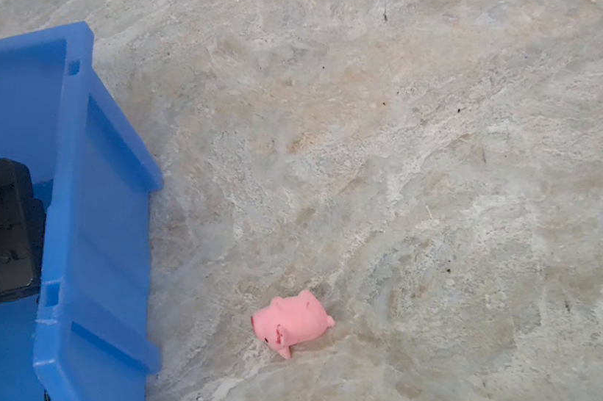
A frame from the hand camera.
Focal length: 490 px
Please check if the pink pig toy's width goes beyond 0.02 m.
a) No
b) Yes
b)
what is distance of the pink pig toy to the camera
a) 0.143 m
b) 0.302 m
b)
